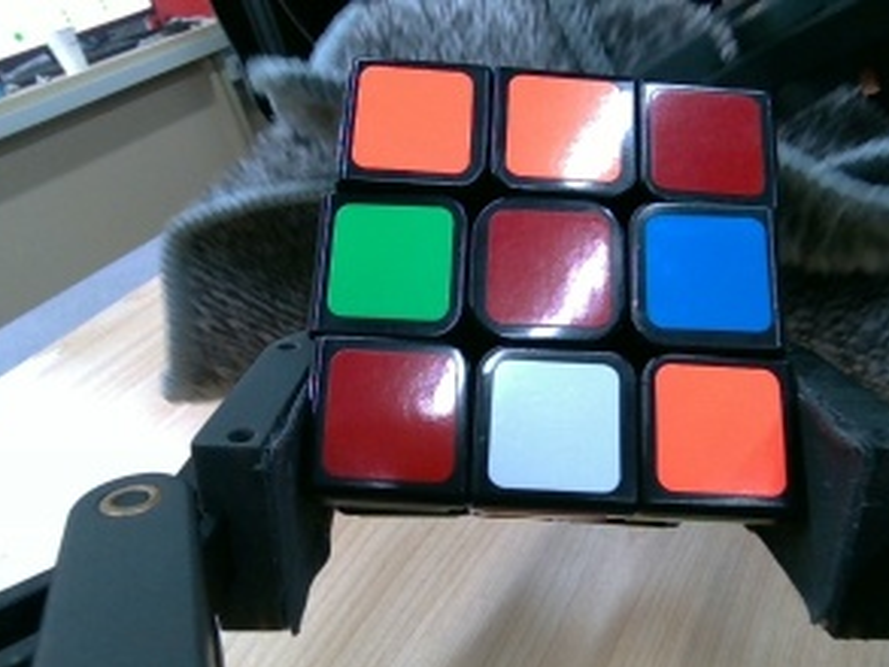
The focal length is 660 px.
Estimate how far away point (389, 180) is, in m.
0.10
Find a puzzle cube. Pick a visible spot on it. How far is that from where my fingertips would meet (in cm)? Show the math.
Where the fingertips would meet: pixel (519, 407), depth ≈ 11.4 cm
Puzzle cube: pixel (556, 280), depth ≈ 9.0 cm
Ahead = object depth - fingertip depth = 9.0 - 11.4 = -2.4 cm
Right of the fingertips ≈ 0.3 cm
Down from the fingertips ≈ -1.9 cm
Total distance = sqrt(ahead^2 + right^2 + down^2) = sqrt((-2.4)^2 + 0.3^2 + (-1.9)^2) = 3.1 cm
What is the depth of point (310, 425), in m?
0.09
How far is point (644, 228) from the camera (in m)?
0.09
